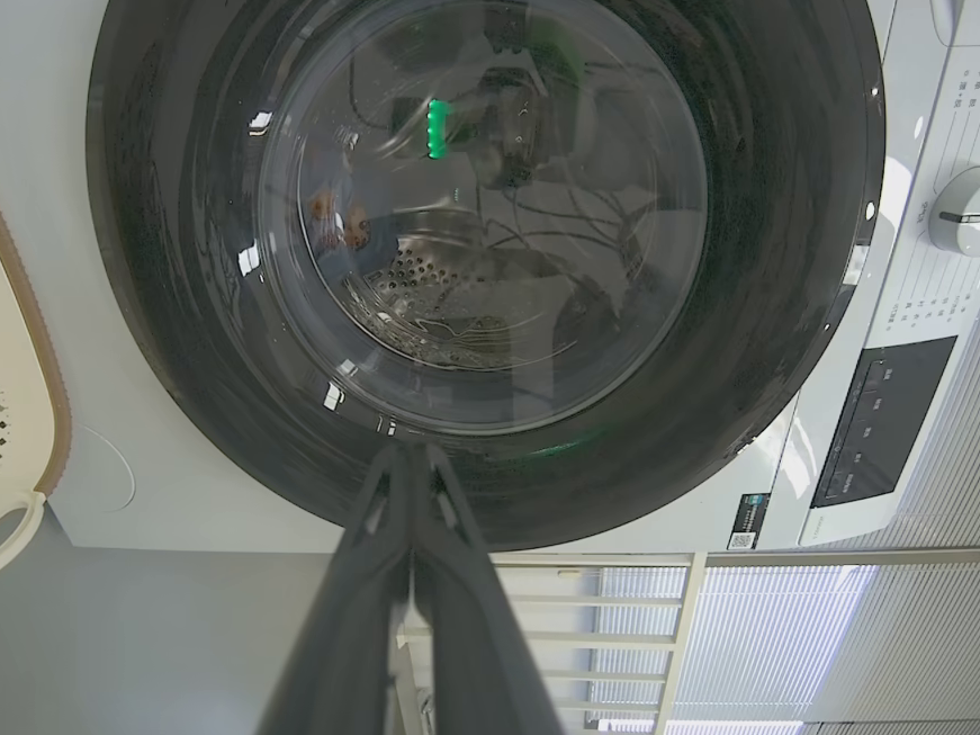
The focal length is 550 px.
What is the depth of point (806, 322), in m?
0.312
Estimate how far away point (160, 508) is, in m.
0.490
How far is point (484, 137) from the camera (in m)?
0.343
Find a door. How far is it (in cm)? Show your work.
Position in the image: (178, 252)
Edges: (105, 261), (852, 261)
Apparent size = 852 − 105 = 747 px
Actual size ≈ 43.1 cm
Depth = focal length × actual size ÷ apparent size = 550 × 43.1 ÷ 747 = 31.7 cm
